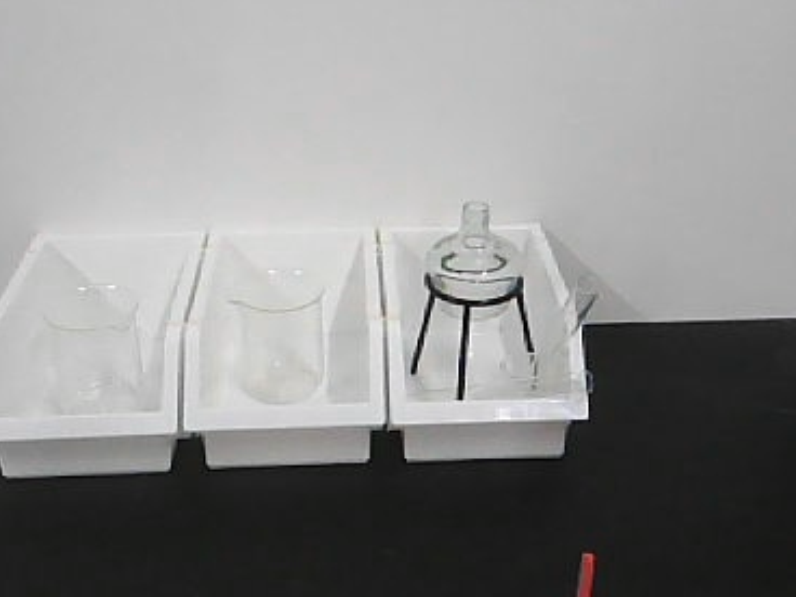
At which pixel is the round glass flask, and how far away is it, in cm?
(476, 275), 89.9 cm
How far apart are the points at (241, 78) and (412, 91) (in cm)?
15.2
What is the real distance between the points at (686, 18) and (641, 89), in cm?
7.3
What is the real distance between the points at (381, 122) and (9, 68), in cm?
32.7
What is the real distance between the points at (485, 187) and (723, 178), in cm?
22.6
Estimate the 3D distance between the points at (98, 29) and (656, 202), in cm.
52.9
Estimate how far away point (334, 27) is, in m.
0.924
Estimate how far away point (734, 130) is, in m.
0.989
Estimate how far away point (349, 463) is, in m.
0.853
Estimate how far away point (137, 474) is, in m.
0.840
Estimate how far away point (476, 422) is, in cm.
82.4
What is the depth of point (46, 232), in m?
0.982
